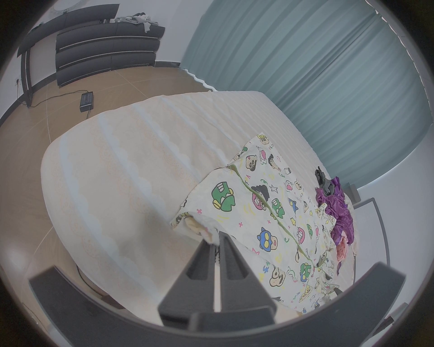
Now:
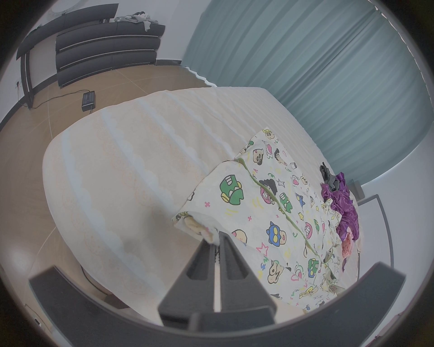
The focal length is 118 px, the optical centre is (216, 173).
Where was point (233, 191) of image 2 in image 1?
[225, 197]
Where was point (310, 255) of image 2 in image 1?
[302, 260]
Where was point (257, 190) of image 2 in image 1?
[249, 196]
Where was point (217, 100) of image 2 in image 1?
[212, 106]
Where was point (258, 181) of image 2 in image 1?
[250, 187]
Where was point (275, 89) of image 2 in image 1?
[273, 93]
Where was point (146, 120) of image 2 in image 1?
[142, 126]
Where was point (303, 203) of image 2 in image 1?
[296, 208]
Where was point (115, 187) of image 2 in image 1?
[111, 194]
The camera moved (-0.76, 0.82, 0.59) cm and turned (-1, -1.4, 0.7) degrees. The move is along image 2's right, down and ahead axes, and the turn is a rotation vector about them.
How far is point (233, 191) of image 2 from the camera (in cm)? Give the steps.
Same point in image 1: (225, 197)
Lens distortion: small
With the camera's turn undone = (225, 197) rotated by (1, 1.4, -0.7) degrees = (228, 195)
Shift in x = 228 − 233 = -5 px, too small to triangulate
Depth by eye ≈ 18.5 cm
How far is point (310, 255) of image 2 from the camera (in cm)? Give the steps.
Same point in image 1: (302, 260)
Lens distortion: too large to triangulate
Depth by eye ≈ 20.2 cm
